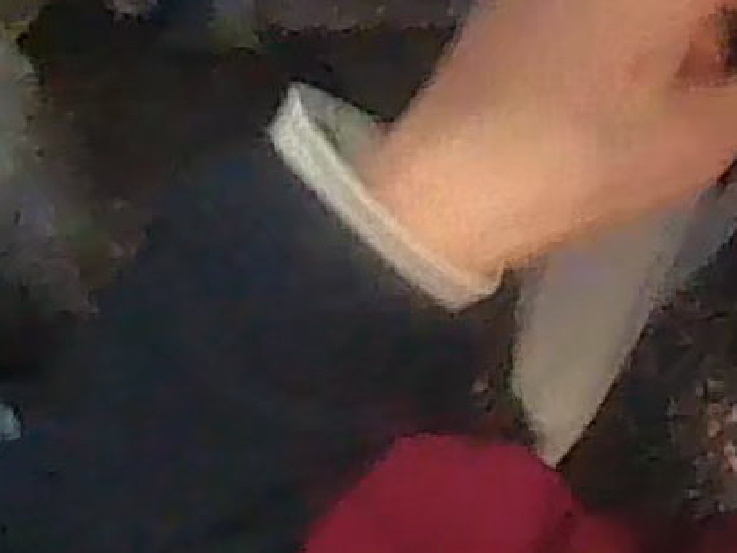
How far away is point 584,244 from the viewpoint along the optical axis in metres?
0.58

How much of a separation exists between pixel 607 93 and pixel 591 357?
33.0 cm

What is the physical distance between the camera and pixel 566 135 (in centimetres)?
29.0

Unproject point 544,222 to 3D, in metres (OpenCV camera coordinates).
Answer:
(0.049, -0.015, 0.300)

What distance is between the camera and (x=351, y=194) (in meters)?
0.29

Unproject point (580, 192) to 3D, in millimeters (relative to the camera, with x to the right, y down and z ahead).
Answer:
(59, -23, 299)

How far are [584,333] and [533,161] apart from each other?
32.3cm

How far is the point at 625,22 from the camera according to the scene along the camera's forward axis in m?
0.30

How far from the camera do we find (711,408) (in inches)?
37.45

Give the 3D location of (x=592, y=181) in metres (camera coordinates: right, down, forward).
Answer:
(0.062, -0.026, 0.298)

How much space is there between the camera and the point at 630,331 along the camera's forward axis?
597 millimetres

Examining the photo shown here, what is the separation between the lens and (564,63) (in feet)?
0.97

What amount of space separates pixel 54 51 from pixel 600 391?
613 mm

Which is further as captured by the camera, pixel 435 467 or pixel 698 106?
pixel 435 467

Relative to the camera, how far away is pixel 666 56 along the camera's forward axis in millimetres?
304

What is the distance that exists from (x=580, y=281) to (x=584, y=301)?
0.038ft

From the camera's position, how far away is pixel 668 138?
12.13 inches

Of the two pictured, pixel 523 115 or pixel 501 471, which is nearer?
pixel 523 115

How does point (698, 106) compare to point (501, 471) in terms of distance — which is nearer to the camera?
point (698, 106)

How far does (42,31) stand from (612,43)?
2.583 feet

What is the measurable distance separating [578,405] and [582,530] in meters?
0.10
